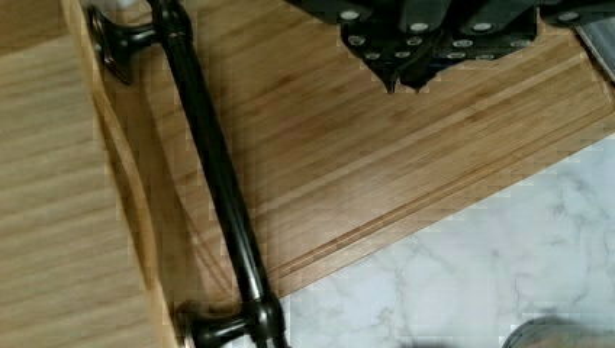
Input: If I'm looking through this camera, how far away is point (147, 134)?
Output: Roughly 36.1 cm.
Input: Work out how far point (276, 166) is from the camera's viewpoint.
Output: Roughly 38.7 cm.
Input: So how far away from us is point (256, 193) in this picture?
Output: Roughly 38.5 cm.
